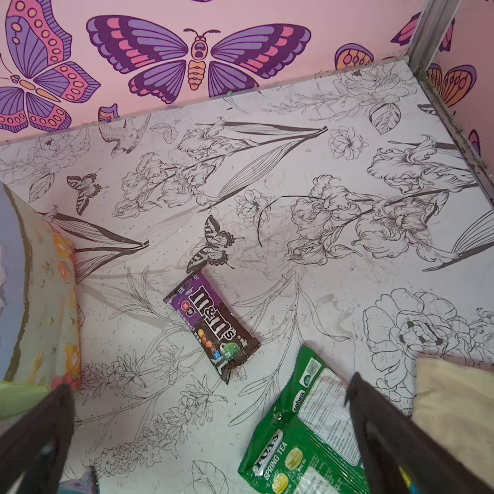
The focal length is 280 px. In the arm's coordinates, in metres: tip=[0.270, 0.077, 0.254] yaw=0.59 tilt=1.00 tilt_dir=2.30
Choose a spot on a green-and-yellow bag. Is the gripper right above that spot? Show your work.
Green-and-yellow bag: at (304, 436)
Spot straight below the gripper: (259, 410)
Gap right in the picture ≈ 0.043 m
Gap up in the picture ≈ -0.020 m
Picture right, in the arm's axes = (cos(yaw), sin(yaw)) = (cos(0.59), sin(0.59)) = (0.831, 0.556)
Picture up, in the arm's axes = (-sin(yaw), cos(yaw)) = (-0.556, 0.831)
Move = gap right × picture right + gap up × picture up = 0.043 × (0.831, 0.556) + (-0.020) × (-0.556, 0.831) = (0.047, 0.007) m
New position = tip + move = (0.270, 0.077) + (0.047, 0.007) = (0.317, 0.084) m
Distance to move = √(0.047² + 0.007²) = 0.048 m
Lined up (within 0.02 m)? 0.048 ≥ 0.02, so no
